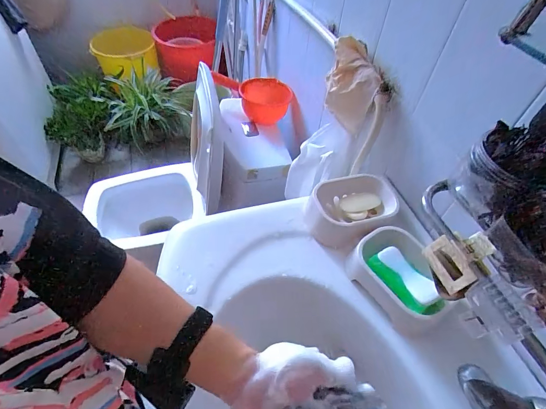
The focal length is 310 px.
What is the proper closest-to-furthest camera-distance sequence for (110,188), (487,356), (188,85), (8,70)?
1. (487,356)
2. (110,188)
3. (8,70)
4. (188,85)

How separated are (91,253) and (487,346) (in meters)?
0.494

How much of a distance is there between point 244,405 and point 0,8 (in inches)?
70.89

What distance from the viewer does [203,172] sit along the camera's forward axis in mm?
1059

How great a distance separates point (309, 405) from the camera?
30.8 centimetres

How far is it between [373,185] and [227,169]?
0.523 meters

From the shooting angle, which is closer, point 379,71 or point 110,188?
point 379,71

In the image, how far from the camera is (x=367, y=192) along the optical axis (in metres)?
0.578

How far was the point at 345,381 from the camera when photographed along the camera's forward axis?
320 millimetres

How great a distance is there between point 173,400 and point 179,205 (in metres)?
0.940

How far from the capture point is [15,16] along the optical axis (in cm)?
133.2

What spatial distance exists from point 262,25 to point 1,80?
117.9 centimetres

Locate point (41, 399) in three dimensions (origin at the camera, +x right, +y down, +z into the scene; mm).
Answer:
(-165, 139, 222)

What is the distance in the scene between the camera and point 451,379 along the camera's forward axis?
438 mm

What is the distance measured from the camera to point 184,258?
49.6 cm

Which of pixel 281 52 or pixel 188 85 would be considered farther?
pixel 188 85

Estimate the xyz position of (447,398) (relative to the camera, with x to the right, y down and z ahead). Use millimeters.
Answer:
(247, 275, 441)

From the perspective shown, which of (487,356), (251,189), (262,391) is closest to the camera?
(262,391)

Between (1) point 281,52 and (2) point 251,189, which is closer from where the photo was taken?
(2) point 251,189

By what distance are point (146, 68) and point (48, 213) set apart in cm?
180.6

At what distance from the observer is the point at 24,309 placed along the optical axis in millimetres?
224

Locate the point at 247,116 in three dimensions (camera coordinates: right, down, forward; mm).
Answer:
(-86, -300, 1057)

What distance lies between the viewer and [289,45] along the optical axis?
3.796ft
